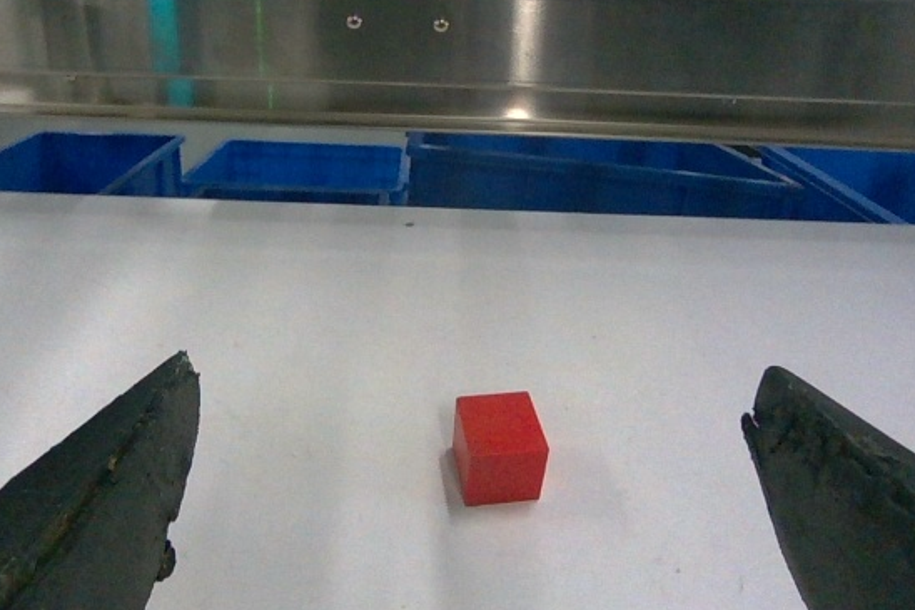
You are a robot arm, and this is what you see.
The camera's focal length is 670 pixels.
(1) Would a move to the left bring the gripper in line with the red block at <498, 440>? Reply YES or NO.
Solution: NO
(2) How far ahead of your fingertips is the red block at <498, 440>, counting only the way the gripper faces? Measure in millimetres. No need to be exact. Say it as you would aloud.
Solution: one hundred thirty-four millimetres
